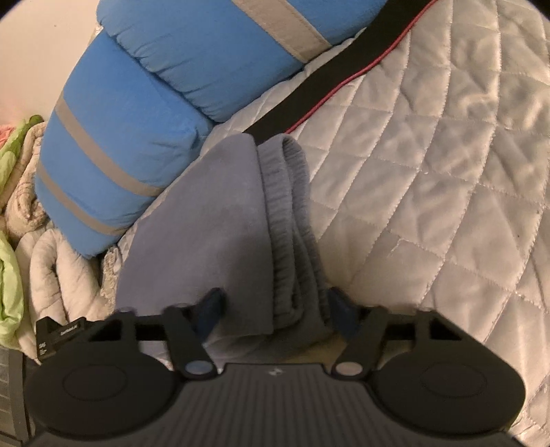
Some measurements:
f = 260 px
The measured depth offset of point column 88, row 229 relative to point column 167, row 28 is twelve inches.
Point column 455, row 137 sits five inches from the camera.
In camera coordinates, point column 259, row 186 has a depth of six inches.
